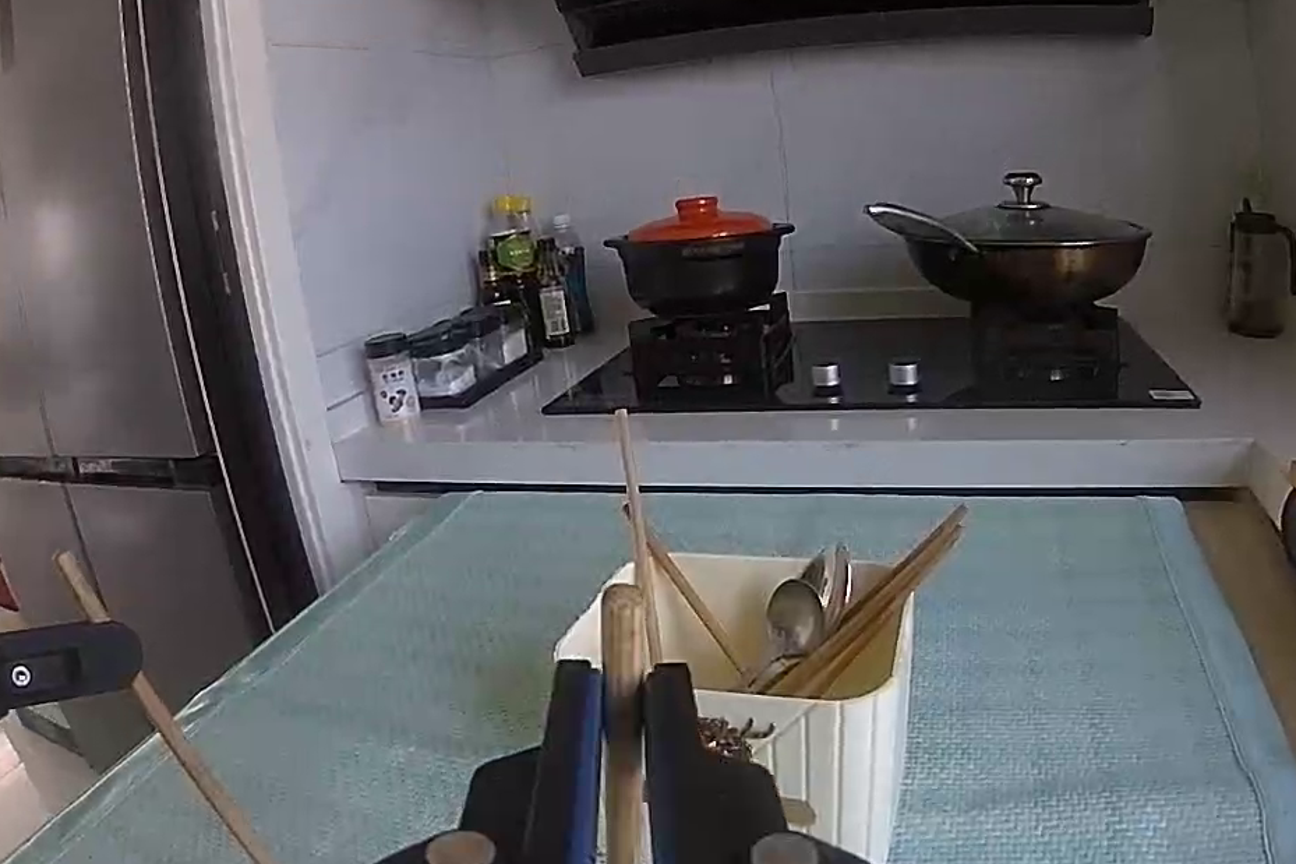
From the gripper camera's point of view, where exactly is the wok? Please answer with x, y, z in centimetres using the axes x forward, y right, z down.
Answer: (83.3, 42.9, -22.5)
